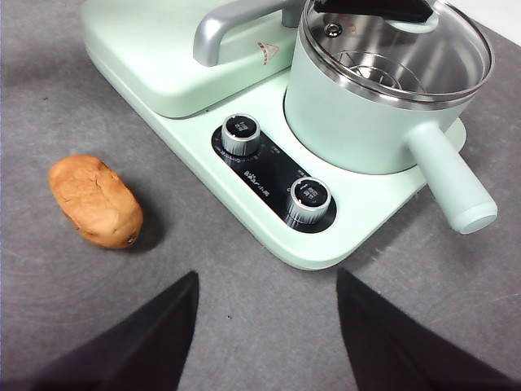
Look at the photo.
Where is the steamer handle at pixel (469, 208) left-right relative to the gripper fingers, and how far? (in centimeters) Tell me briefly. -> Best guess: 13.2cm to the right.
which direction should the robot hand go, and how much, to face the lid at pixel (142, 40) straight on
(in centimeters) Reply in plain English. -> Needs 11.5cm to the left and 8.1cm up to point at the lid at pixel (142, 40).
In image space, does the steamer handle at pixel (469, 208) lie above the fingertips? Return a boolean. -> True.
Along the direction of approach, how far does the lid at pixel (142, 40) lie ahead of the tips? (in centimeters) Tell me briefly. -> Around 26.4cm to go.
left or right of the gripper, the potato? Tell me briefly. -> Left, I think.
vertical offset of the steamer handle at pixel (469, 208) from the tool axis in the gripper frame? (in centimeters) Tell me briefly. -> Move the gripper 2.4cm down.
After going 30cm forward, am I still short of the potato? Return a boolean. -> False
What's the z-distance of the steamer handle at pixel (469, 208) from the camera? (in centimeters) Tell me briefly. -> The depth is 24.3cm.
